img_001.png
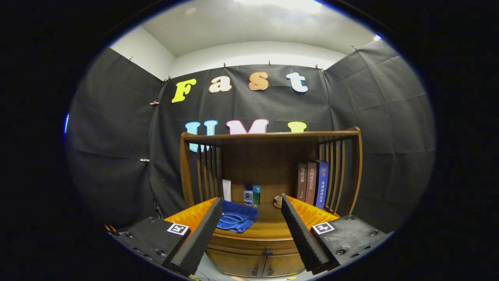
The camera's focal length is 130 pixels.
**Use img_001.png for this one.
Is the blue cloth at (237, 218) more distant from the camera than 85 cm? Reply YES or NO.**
NO.

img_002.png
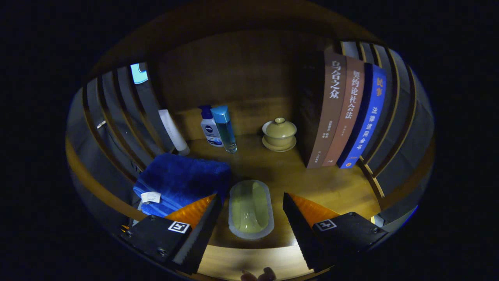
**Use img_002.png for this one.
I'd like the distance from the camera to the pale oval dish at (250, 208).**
Roughly 17.0 cm.

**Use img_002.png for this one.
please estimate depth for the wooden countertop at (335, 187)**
Roughly 20.8 cm.

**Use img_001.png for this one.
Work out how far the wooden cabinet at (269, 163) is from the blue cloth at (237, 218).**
Roughly 36.1 cm.

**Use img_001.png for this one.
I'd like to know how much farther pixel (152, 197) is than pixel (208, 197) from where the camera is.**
Roughly 44.2 cm.

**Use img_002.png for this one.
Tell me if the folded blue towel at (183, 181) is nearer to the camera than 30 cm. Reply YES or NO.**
YES.

